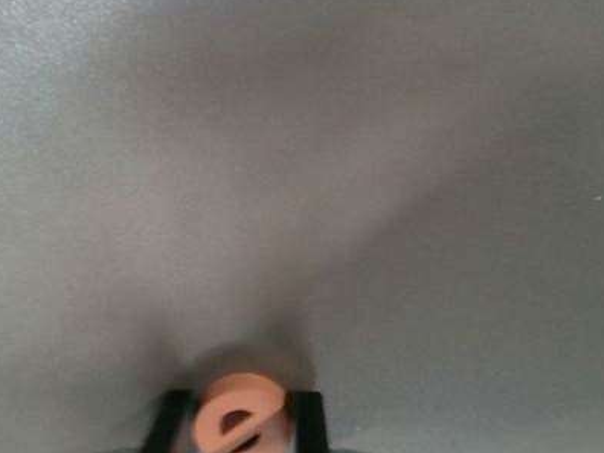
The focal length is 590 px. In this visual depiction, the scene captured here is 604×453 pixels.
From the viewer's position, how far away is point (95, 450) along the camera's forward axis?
6.31 inches

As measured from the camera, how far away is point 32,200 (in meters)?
0.14

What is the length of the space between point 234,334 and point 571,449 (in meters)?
0.11

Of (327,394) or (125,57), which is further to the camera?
(327,394)

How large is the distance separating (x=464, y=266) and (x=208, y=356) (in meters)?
0.07

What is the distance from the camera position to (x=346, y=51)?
13.2cm

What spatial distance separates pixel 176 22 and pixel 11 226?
0.203ft

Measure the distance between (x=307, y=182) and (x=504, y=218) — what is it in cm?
5.1

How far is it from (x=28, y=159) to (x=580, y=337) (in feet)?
0.49

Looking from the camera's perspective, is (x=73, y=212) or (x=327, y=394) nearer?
(x=73, y=212)

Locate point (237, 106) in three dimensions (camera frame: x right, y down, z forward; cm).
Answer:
(-1.5, -2.8, 13.4)

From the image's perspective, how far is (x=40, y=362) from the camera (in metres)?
0.15

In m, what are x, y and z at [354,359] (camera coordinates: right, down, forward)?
(0.014, 0.035, 0.159)

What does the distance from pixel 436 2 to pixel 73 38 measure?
8.0cm

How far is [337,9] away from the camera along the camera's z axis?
5.09 inches

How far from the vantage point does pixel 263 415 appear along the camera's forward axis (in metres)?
0.15

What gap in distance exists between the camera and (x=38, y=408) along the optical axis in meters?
0.15

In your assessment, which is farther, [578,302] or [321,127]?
[578,302]

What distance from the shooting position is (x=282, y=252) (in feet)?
0.48

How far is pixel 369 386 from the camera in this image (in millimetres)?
162

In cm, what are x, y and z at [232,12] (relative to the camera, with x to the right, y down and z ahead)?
(-1.5, -4.7, 12.7)
